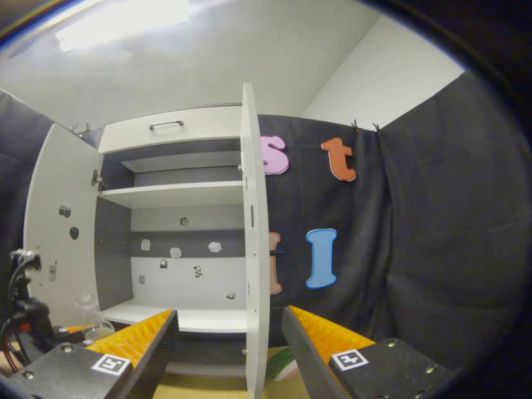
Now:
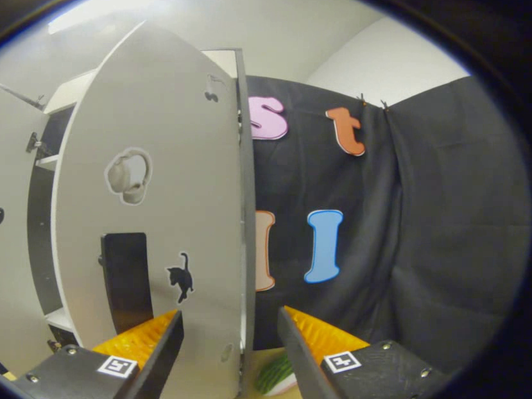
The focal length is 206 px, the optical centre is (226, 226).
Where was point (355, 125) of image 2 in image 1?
[348, 153]
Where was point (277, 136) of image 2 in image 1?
[281, 171]
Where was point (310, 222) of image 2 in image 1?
[308, 239]
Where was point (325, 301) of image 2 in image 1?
[326, 303]
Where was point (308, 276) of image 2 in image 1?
[309, 283]
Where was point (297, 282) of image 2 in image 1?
[300, 288]
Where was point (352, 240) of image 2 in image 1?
[347, 253]
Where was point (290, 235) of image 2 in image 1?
[293, 250]
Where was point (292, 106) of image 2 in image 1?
[292, 143]
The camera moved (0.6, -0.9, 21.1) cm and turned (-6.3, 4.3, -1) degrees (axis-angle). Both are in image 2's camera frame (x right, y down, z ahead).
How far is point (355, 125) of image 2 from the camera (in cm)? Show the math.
In image 1: (348, 153)
Lens distortion: too large to triangulate
Estimated depth ≈ 73.8 cm
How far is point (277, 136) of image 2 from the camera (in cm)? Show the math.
In image 1: (281, 171)
Lens distortion: too large to triangulate
Estimated depth ≈ 69.9 cm
